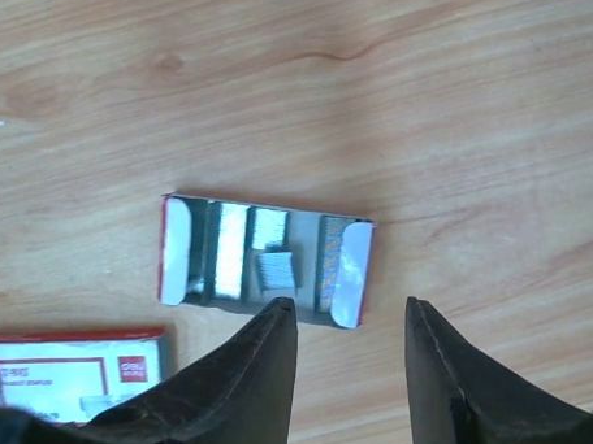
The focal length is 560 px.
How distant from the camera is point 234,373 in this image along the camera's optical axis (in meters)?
0.095

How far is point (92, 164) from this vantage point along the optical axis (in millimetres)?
204

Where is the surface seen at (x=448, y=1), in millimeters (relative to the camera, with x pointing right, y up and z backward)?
(49, 71, -179)

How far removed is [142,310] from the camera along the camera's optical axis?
0.211 m

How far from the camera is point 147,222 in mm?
205

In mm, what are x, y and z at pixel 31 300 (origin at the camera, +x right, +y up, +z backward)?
(-98, -30, -216)

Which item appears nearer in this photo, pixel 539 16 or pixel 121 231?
pixel 539 16

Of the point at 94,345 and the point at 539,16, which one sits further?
the point at 94,345

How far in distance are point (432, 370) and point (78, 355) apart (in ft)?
0.492

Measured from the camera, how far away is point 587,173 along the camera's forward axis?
18.2cm

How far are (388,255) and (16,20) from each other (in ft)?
0.487

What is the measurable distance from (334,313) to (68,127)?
0.369ft

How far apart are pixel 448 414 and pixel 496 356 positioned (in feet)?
0.427

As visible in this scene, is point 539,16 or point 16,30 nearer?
point 539,16

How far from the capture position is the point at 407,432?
206mm

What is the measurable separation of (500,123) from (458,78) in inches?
0.81

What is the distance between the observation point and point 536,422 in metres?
0.067

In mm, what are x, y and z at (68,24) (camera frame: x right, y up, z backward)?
(-75, 66, -197)

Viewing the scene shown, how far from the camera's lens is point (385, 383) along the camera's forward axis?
0.204 meters

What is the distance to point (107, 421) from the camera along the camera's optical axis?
2.88 inches

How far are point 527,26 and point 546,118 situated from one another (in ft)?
0.100
